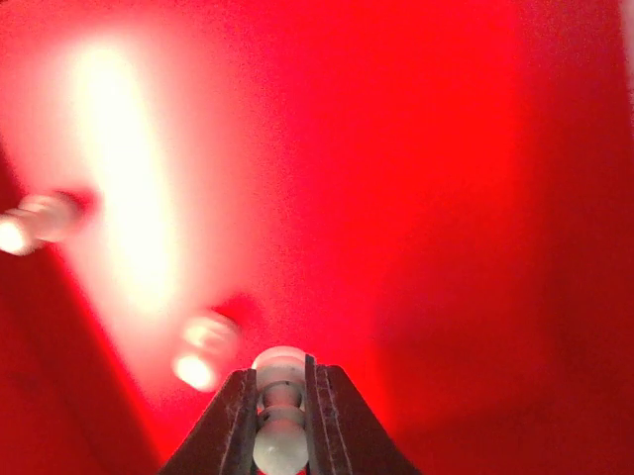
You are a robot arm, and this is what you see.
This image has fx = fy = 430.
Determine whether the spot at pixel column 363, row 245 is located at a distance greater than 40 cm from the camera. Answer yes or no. no
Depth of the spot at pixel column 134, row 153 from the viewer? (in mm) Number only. 131
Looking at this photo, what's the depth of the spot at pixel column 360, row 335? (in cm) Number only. 15.3
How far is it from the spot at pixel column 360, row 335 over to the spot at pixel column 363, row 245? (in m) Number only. 0.034
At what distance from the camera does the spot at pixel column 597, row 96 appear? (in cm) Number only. 11.5
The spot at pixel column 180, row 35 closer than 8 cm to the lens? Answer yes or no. no
